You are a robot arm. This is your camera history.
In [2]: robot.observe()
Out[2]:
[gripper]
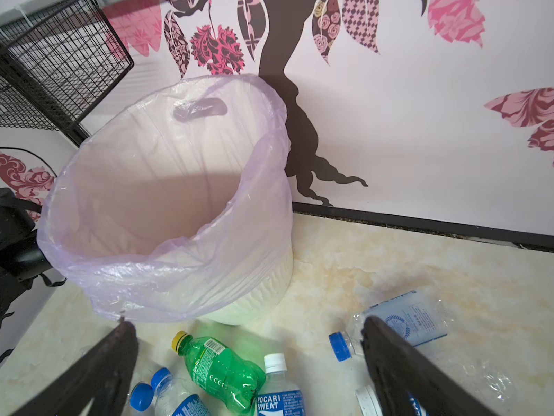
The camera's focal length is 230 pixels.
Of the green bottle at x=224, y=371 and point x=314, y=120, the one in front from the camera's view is the green bottle at x=224, y=371.
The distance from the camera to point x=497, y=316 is 37.6 centimetres.
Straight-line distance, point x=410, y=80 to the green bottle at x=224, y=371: 44.4 centimetres.
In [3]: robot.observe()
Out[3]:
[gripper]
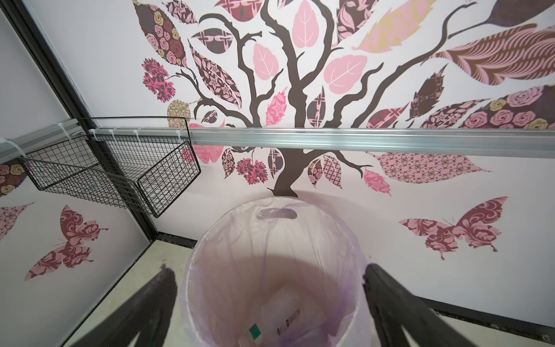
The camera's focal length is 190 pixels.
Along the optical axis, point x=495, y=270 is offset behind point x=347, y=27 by 14.3 centimetres.
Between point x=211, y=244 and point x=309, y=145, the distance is 25.0 centimetres.
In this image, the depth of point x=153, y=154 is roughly 55.0 centimetres.
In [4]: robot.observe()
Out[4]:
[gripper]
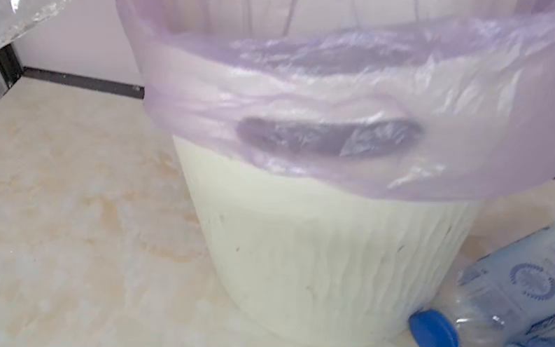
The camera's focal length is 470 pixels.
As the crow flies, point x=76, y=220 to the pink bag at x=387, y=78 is 44.6 centimetres.
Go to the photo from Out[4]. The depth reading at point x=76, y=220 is 54.3 centimetres.
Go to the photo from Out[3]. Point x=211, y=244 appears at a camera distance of 36.0 centimetres.
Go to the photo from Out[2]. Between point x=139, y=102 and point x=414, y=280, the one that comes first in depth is point x=139, y=102.
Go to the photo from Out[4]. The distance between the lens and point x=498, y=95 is 21.9 centimetres.
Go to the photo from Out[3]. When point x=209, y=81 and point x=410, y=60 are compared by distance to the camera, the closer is point x=410, y=60.
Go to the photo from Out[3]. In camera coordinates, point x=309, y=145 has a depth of 36.0 centimetres.
